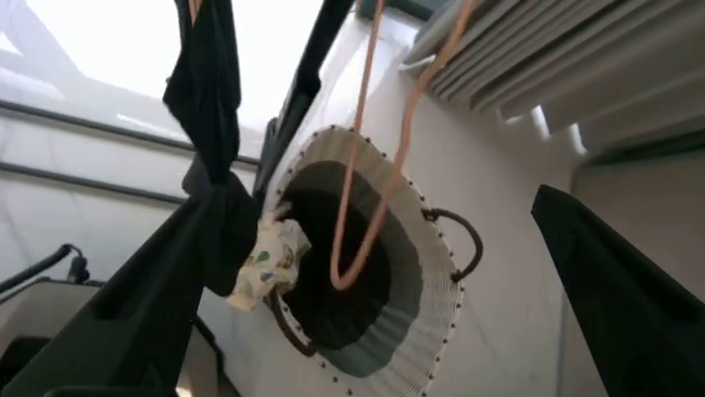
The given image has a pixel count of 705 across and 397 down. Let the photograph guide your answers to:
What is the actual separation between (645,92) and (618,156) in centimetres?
29.8

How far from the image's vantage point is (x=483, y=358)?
4.004 ft

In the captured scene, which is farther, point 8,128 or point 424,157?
point 424,157

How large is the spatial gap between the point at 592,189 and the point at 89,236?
1472mm

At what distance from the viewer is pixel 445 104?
1.263 m

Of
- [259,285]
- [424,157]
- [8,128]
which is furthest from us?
[424,157]

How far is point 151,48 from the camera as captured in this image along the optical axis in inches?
39.76

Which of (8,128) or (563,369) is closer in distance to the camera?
(8,128)

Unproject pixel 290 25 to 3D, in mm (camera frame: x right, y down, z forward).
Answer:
(-171, -481, 1135)

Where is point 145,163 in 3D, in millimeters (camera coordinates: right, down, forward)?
(-502, -84, 974)

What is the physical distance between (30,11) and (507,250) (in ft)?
4.660

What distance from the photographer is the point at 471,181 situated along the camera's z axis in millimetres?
1265

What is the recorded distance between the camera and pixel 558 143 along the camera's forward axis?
4.551 feet

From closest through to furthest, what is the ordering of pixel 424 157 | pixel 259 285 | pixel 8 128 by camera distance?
1. pixel 259 285
2. pixel 8 128
3. pixel 424 157

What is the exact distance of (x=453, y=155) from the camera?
4.109 ft

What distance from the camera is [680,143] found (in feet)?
3.862

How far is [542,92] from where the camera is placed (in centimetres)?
114.4

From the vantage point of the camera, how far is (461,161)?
126.0cm

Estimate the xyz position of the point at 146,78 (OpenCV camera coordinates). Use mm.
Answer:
(-510, -297, 998)

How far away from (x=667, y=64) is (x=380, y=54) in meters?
0.723

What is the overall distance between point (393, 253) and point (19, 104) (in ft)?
3.014

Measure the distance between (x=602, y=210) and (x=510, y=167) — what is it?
327 mm

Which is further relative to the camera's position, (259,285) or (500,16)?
(500,16)
